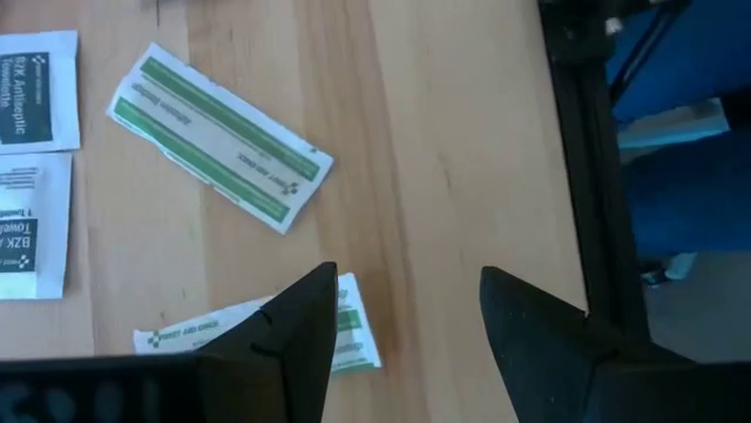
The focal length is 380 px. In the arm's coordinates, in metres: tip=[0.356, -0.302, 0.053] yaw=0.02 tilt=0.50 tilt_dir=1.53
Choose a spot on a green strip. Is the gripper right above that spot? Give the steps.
Green strip: at (220, 136)
Going straight down, the gripper lands at: (403, 279)
Offset right in the picture ≈ -0.071 m
Offset up in the picture ≈ 0.054 m
Picture right, in the arm's axes = (cos(yaw), sin(yaw)) = (cos(0.02), sin(0.02)) = (1.000, 0.020)
Picture up, in the arm's axes = (-sin(yaw), cos(yaw)) = (-0.020, 1.000)
Move = offset right * picture right + offset up * picture up = -0.071 * (1.000, 0.020) + 0.054 * (-0.020, 1.000) = (-0.072, 0.053) m
New position = tip + move = (0.356, -0.302) + (-0.072, 0.053) = (0.284, -0.249) m
Distance to move = sqrt((-0.072)^2 + 0.053^2) = 0.089 m
Lined up (within 0.02 m)? 0.089 >= 0.02, so no
